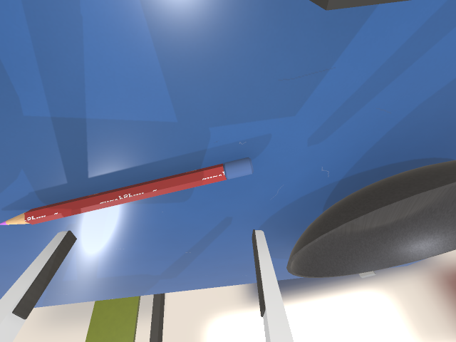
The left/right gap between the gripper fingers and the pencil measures 0.01 m to the left.
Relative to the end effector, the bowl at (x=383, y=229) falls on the right.
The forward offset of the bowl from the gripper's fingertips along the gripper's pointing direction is 0.05 m.
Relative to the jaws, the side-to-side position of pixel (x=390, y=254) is 0.20 m to the right.
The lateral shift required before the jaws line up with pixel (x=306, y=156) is 0.08 m to the right.
